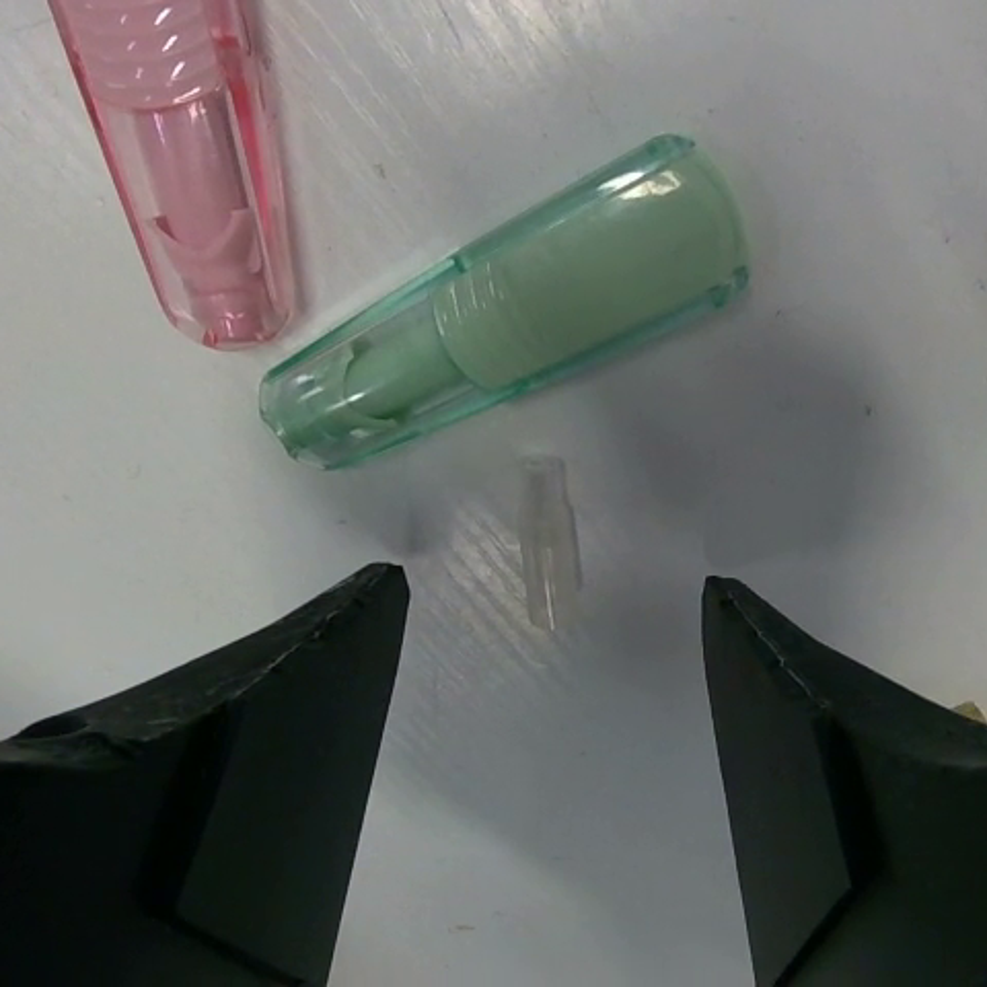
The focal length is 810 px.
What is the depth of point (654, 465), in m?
0.150
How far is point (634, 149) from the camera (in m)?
0.125
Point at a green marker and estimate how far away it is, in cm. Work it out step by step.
Position in the image: (517, 299)
Edge pixels: (284, 447), (732, 198)
Apparent size = √((732 - 284)² + (447 - 198)²) = 513 px
Physical size ≈ 8.4 cm
Distance = focal length · physical size / apparent size = 810 · 8.4 / 513 = 13.3 cm
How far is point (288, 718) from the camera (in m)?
0.094
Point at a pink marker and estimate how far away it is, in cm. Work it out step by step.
Position in the image: (179, 165)
Edge pixels: (114, 179), (280, 151)
Apparent size = √((280 - 114)² + (179 - 151)²) = 168 px
Physical size ≈ 2.5 cm
Distance = focal length · physical size / apparent size = 810 · 2.5 / 168 = 12.1 cm
